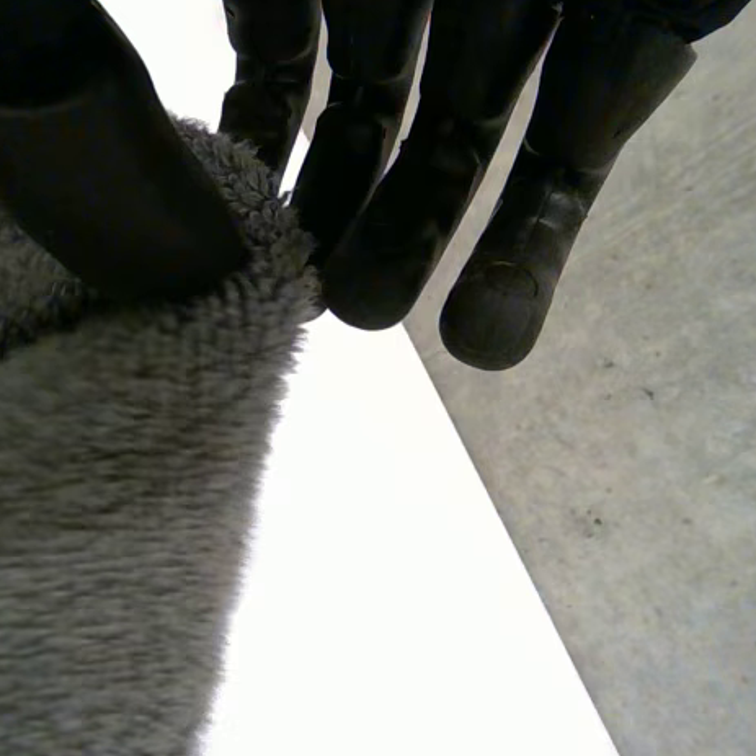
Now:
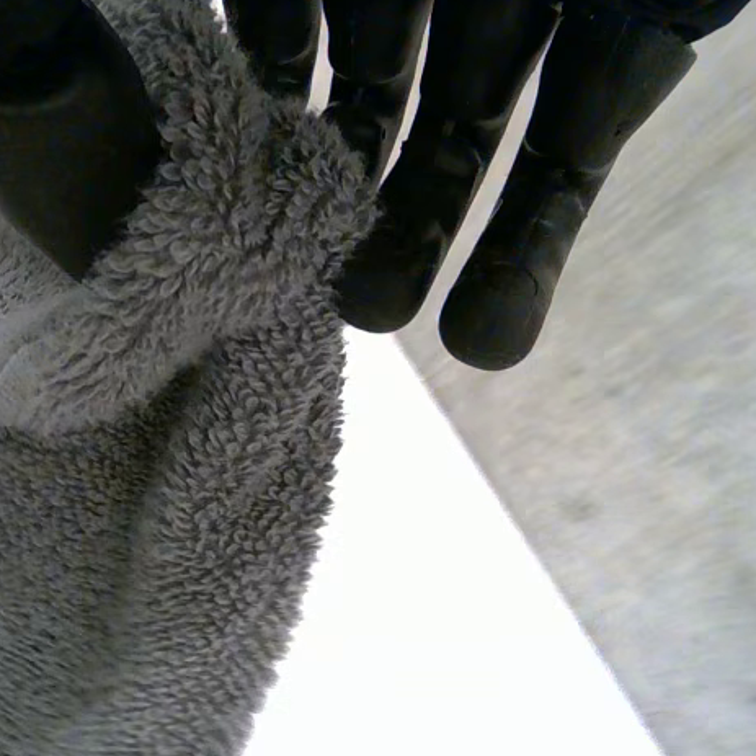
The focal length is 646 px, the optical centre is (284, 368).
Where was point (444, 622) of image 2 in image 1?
[426, 640]
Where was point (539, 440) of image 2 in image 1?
[552, 439]
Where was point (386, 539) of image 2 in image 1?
[367, 534]
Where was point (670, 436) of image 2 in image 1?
[710, 452]
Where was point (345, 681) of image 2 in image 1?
[304, 703]
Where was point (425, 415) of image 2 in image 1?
[423, 397]
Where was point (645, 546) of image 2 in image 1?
[662, 575]
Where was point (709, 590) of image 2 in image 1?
[733, 634]
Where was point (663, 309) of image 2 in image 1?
[724, 303]
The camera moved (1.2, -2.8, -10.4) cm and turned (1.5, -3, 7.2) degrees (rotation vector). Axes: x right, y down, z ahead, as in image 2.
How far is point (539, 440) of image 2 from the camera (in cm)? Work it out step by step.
Same point in image 1: (552, 439)
Lens distortion: small
Corrected for the turn = (552, 439) rotated by (-1.5, 3, -7.2) degrees = (601, 421)
Disparity in x = 601 − 539 = 62 px
Pixels from centre = 601 − 284 = 317 px
Depth = (focal length × move right − pixels from centre × move ahead) ÷ disparity = (646 × 1.2 − 317 × (-10.4)) ÷ 62 = (775.2 − (-3296.8)) ÷ 62 = 4072 ÷ 62 = 65.7 cm
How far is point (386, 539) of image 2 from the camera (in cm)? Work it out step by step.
Same point in image 1: (367, 534)
Lens distortion: small
Corrected for the turn = (367, 534) rotated by (-1.5, 3, -7.2) degrees = (424, 540)
Disparity in x = 424 − 386 = 38 px
Pixels from centre = 424 − 284 = 140 px
Depth = (focal length × move right − pixels from centre × move ahead) ÷ disparity = (646 × 1.2 − 140 × (-10.4)) ÷ 38 = (775.2 − (-1456)) ÷ 38 = 2231.2 ÷ 38 = 58.7 cm
